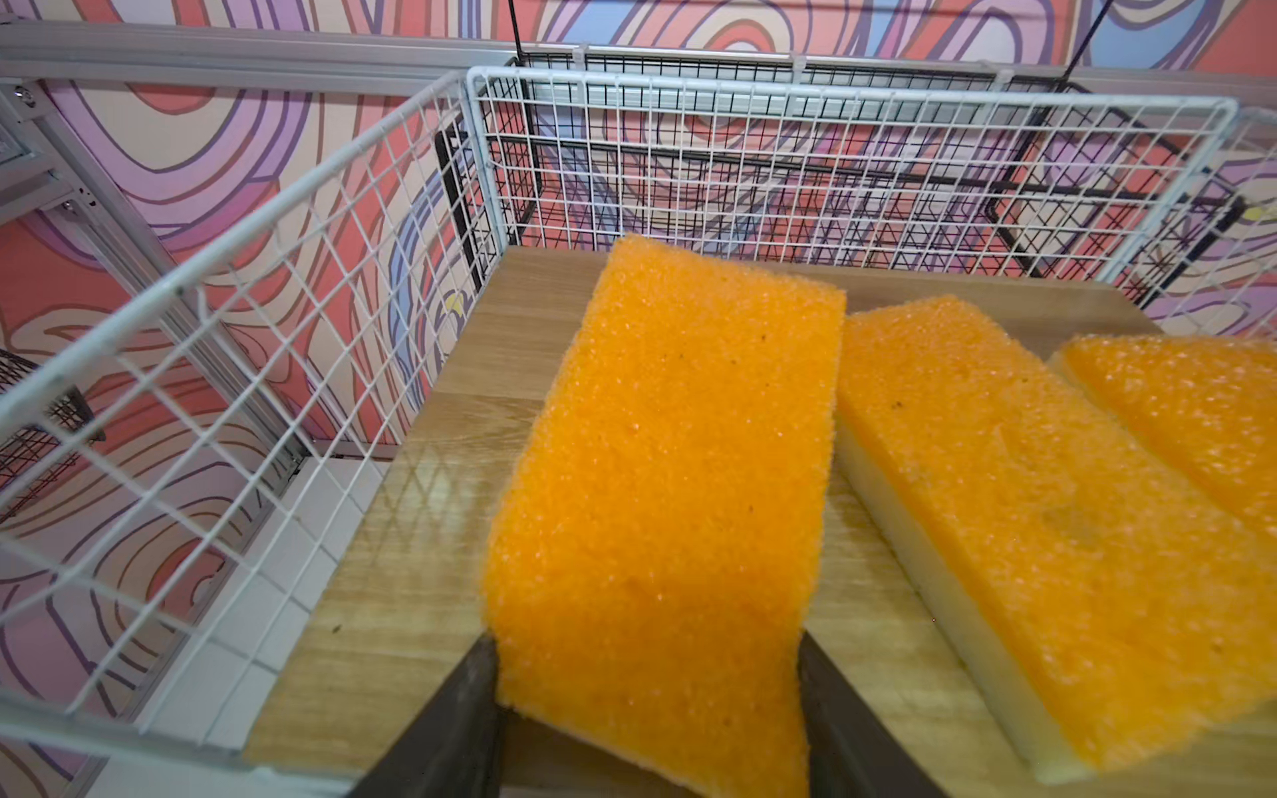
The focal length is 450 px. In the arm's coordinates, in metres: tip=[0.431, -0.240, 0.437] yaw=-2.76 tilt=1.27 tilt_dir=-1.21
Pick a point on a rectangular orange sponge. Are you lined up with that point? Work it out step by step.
Rectangular orange sponge: at (663, 450)
Where the gripper would land if it went straight down: (639, 650)
Error right in the picture: about 0.003 m
Error up in the picture: about 0.027 m
Picture right, in the arm's axes = (cos(yaw), sin(yaw)) = (cos(-2.76), sin(-2.76)) = (-0.928, -0.372)
Picture up, in the arm's axes = (-sin(yaw), cos(yaw)) = (0.372, -0.928)
Move = error right * picture right + error up * picture up = 0.003 * (-0.928, -0.372) + 0.027 * (0.372, -0.928) = (0.007, -0.026) m
New position = tip + move = (0.431, -0.240) + (0.007, -0.026) = (0.438, -0.266) m
Distance to move = sqrt(0.007^2 + (-0.026)^2) = 0.027 m
Lined up (within 0.02 m)? 0.027 >= 0.02, so no
